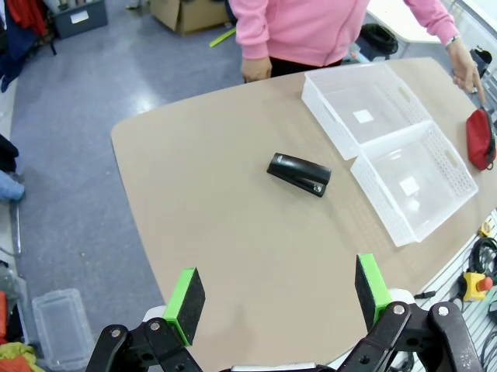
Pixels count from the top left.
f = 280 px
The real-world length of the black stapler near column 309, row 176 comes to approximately 11.2 cm.
